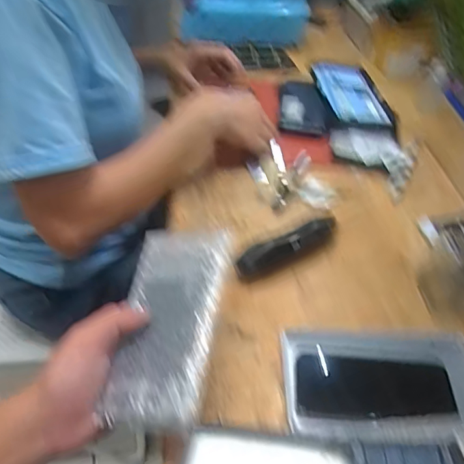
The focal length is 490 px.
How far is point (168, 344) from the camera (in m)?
0.398
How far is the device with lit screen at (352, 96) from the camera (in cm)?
80.4
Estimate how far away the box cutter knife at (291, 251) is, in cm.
55.4
